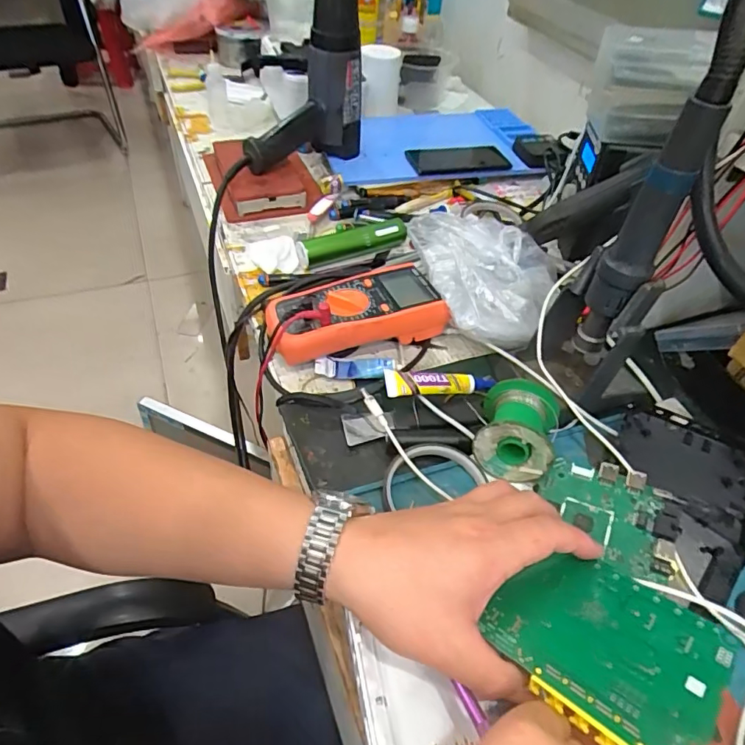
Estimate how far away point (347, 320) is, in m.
0.52
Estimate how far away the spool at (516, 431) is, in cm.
43.8
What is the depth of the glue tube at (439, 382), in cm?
49.1
